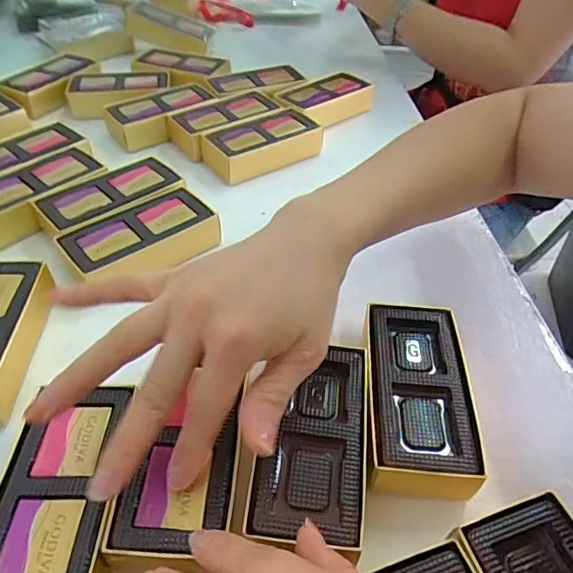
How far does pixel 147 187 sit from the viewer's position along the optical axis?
406 millimetres

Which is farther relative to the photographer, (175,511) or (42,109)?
(42,109)

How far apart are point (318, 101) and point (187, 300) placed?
0.388 meters

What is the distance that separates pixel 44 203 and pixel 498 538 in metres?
0.387

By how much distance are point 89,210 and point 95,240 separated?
4.1 cm

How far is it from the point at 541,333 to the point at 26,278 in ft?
1.211

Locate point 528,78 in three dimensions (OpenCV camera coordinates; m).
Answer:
(0.330, -0.283, 0.647)

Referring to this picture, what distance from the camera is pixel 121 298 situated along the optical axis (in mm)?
250

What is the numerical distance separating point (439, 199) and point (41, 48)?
60.0cm

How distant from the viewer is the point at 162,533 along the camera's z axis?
0.217 metres

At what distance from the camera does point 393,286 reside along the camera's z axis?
37.6 centimetres

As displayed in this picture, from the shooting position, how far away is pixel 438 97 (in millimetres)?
831

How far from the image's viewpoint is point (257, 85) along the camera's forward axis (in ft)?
1.813

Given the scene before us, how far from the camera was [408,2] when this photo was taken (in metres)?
0.613

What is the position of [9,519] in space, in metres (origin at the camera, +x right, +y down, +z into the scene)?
(-0.128, 0.108, 0.221)

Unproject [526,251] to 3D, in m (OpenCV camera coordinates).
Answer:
(0.438, -0.063, 0.868)

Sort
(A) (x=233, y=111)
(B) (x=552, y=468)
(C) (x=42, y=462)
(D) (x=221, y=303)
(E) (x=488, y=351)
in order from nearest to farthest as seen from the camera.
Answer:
(D) (x=221, y=303)
(C) (x=42, y=462)
(B) (x=552, y=468)
(E) (x=488, y=351)
(A) (x=233, y=111)

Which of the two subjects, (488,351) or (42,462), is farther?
(488,351)

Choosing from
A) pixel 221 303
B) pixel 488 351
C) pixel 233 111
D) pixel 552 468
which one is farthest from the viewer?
pixel 233 111

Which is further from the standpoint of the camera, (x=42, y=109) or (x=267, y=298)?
(x=42, y=109)

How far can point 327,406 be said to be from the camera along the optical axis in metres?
0.271

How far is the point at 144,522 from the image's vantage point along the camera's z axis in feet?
0.723

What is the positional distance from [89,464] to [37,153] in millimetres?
328
